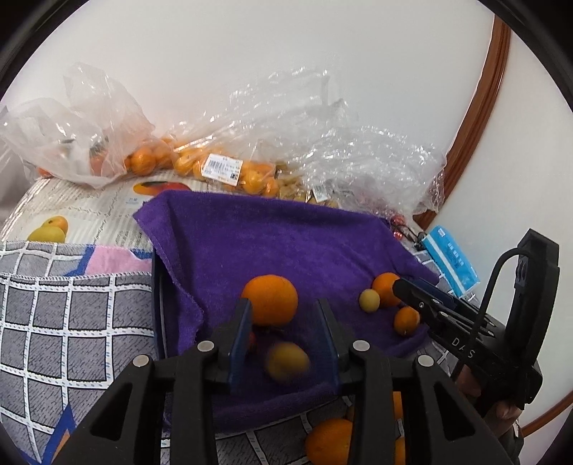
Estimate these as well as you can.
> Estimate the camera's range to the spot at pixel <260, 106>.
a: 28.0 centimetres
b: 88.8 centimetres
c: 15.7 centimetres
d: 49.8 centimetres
a
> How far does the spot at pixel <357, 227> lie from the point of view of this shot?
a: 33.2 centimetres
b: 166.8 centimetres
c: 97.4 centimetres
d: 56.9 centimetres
a
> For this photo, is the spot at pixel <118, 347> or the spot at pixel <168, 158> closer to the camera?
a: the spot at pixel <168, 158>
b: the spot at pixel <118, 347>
b
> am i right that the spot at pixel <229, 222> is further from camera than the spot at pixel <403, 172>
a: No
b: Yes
a
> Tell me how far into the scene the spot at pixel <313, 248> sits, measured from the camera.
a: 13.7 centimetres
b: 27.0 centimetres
b
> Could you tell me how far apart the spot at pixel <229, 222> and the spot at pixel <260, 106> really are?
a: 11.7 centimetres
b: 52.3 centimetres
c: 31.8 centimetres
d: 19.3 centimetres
d
